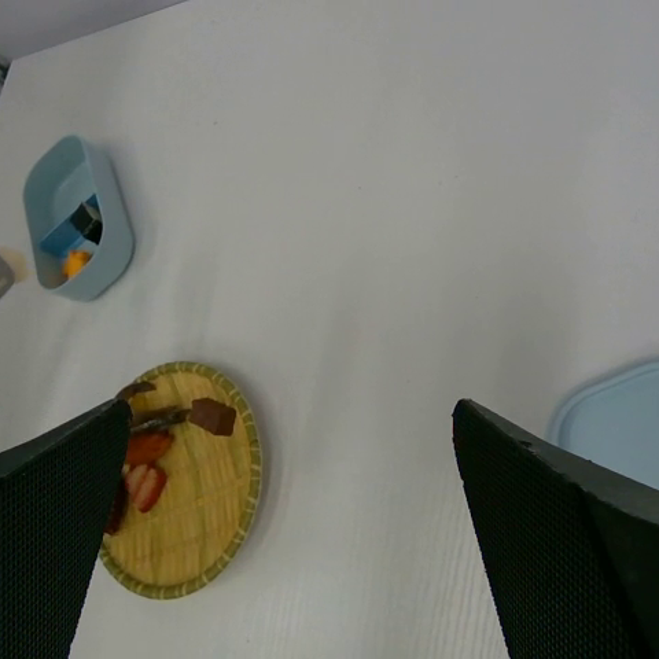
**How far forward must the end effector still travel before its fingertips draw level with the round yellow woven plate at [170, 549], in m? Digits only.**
0.055

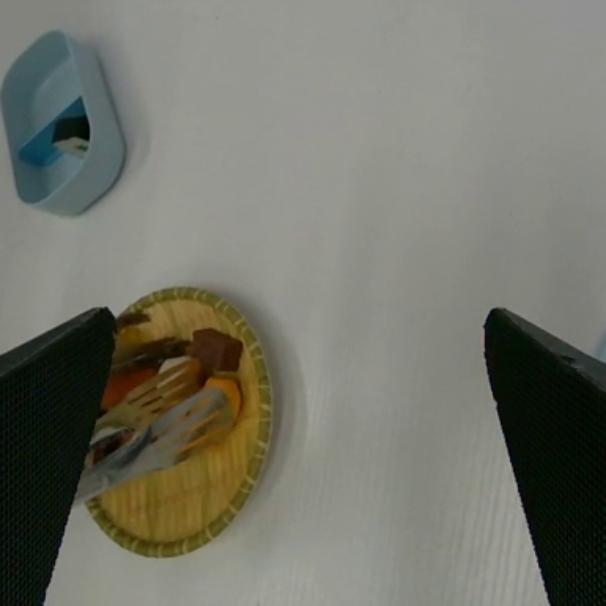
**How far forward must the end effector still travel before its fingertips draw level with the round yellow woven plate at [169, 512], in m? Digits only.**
0.040

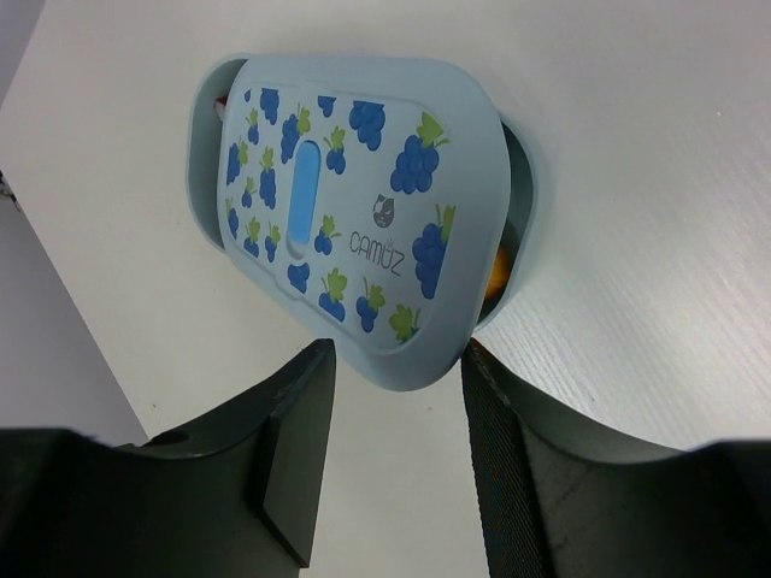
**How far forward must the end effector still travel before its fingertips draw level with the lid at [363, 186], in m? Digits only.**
0.041

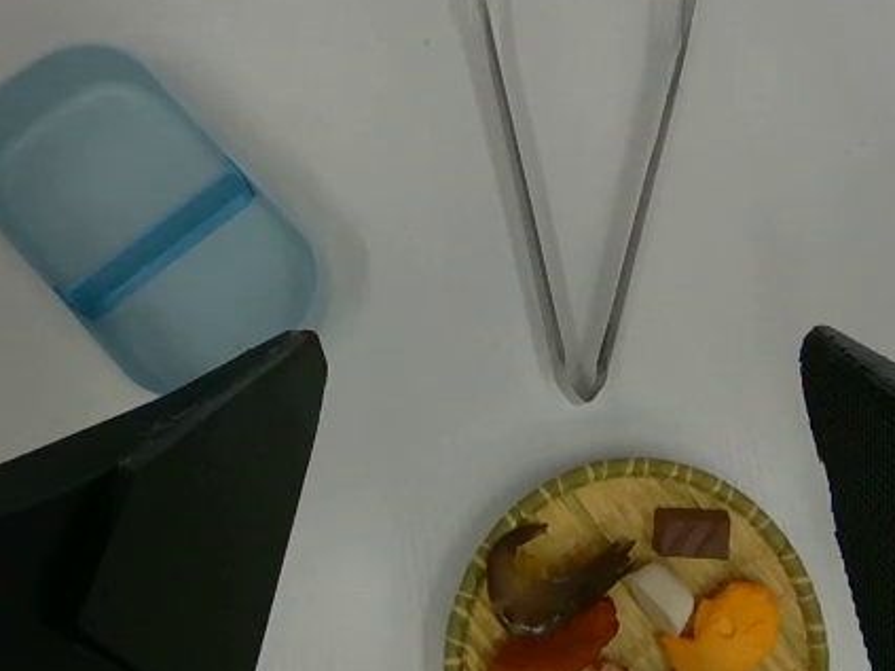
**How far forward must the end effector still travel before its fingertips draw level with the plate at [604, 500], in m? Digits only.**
0.080

